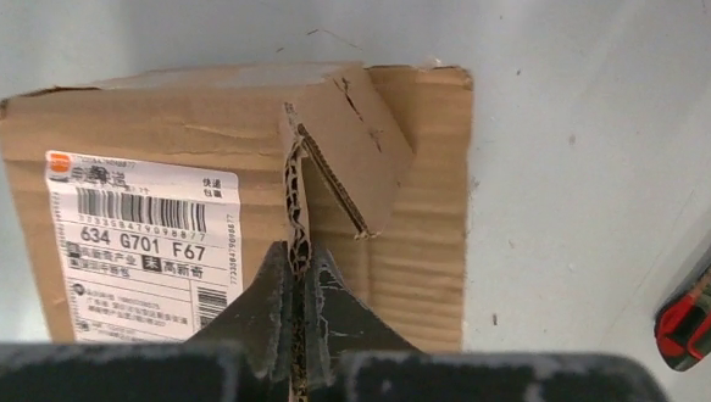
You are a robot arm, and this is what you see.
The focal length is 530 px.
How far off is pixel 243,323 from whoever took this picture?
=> 8.7 cm
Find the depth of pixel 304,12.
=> 27.0 cm
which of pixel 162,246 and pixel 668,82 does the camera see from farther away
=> pixel 668,82
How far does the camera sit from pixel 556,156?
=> 34.5 cm
